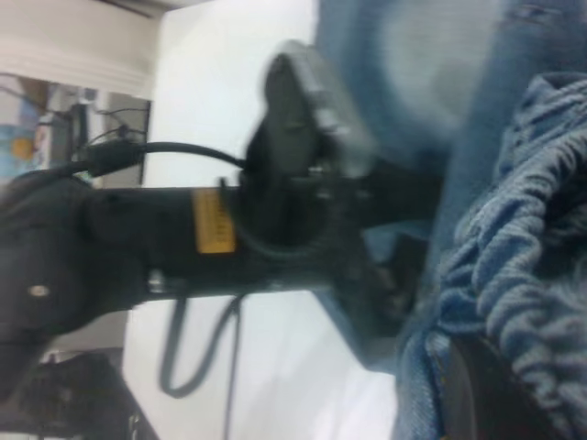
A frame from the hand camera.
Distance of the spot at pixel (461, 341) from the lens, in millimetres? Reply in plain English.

From where the picture was taken, the spot at pixel (461, 341) is about 117 millimetres away.

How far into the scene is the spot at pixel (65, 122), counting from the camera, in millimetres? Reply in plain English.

From where the picture was taken, the spot at pixel (65, 122) is about 2048 millimetres away.

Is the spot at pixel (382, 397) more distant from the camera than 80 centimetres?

No.

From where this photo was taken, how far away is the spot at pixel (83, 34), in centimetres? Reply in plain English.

From where the picture was taken, the spot at pixel (83, 34) is about 91.9 centimetres away.

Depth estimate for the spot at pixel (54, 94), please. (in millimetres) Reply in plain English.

The distance from the camera to the spot at pixel (54, 94) is 2277 millimetres.

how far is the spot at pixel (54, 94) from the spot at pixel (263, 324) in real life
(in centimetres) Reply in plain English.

Taking depth into account, the spot at pixel (263, 324) and the spot at pixel (54, 94) are 203.2 centimetres apart.

